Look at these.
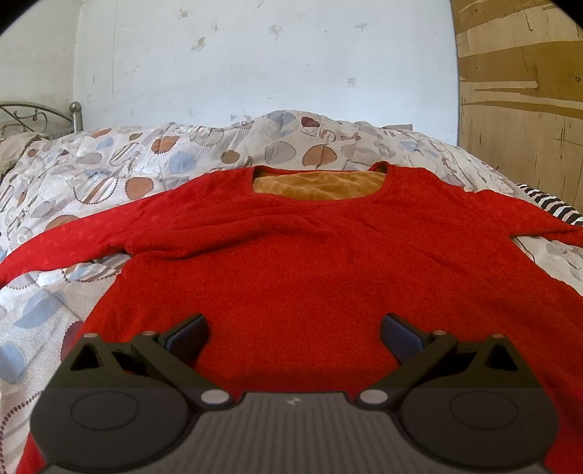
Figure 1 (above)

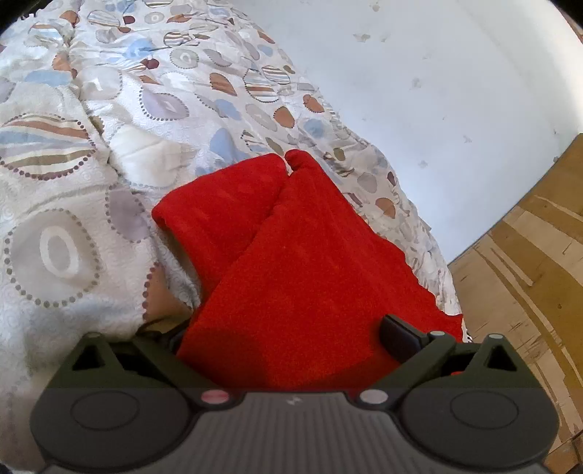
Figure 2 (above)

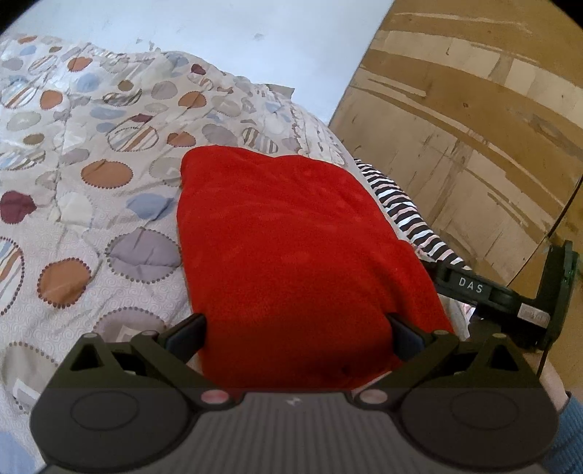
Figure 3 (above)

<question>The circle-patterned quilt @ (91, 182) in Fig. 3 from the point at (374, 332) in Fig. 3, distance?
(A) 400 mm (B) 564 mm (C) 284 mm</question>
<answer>C</answer>
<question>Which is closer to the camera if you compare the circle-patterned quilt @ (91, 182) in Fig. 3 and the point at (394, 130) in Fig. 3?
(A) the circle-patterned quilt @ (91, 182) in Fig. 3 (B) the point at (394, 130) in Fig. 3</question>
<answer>A</answer>
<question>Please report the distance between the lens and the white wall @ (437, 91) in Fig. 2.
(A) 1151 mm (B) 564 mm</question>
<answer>A</answer>
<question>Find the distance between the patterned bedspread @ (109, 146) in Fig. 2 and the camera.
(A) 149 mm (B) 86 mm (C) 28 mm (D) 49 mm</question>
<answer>A</answer>
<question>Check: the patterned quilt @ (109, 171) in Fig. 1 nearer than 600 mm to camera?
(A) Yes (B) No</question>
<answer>A</answer>
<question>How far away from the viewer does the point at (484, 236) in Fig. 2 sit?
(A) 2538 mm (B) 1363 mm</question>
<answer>B</answer>
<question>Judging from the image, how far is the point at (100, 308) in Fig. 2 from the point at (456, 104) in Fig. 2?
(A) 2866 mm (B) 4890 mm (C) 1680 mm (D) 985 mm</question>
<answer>C</answer>
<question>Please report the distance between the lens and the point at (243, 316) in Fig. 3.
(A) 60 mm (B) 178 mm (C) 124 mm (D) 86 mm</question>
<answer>C</answer>
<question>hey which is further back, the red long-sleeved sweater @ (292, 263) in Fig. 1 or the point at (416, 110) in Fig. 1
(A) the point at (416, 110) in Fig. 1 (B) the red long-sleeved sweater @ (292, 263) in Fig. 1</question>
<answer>A</answer>
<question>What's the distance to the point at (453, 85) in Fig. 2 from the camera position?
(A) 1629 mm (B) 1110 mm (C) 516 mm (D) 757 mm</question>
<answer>B</answer>
